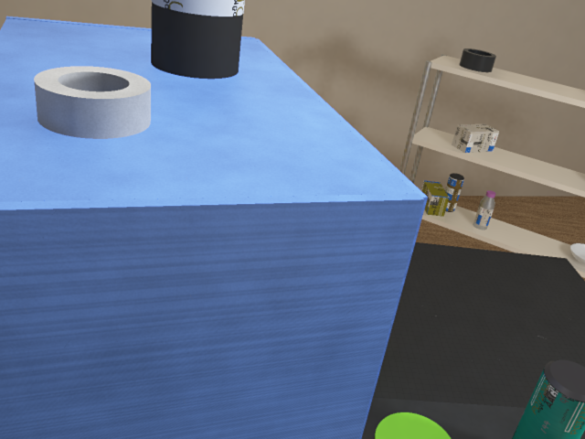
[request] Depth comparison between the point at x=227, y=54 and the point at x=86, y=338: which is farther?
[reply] point at x=227, y=54
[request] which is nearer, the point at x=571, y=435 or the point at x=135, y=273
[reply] point at x=135, y=273
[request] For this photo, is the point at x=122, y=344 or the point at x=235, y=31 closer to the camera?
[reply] point at x=122, y=344
